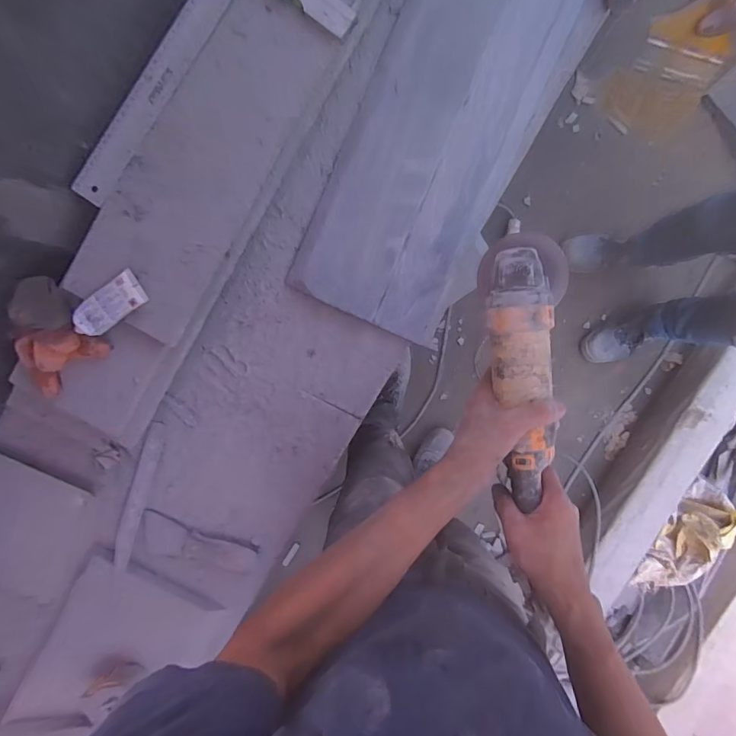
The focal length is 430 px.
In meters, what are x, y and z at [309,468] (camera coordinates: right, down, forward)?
(-0.082, 0.147, 0.642)

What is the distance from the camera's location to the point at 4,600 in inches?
28.28

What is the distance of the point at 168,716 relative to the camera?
0.248m

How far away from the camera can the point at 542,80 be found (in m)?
0.539

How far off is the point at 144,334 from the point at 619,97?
4.749ft

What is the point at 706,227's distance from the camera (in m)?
0.817

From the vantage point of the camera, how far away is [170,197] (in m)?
0.536

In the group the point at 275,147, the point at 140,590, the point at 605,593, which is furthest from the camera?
the point at 605,593

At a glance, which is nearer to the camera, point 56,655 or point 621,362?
point 56,655

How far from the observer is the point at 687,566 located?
124.6cm

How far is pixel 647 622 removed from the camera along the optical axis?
1.320 m

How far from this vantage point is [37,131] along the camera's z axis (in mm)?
473

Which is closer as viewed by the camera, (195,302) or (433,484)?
(433,484)

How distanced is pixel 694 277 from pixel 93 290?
4.955 feet

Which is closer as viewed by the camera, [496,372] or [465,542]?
[496,372]

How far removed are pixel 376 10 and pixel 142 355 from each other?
53.8 cm

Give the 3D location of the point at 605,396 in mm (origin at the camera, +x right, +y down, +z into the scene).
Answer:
(781, 92, 1341)

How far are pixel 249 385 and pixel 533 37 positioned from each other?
59.9 cm

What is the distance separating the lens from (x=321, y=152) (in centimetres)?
57.3

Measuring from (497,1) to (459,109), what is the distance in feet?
0.461

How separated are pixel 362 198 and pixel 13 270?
41.8 cm

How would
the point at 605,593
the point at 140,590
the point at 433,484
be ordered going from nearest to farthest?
1. the point at 433,484
2. the point at 140,590
3. the point at 605,593

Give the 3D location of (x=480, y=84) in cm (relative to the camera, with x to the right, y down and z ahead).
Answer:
(14.9, -37.1, 54.3)
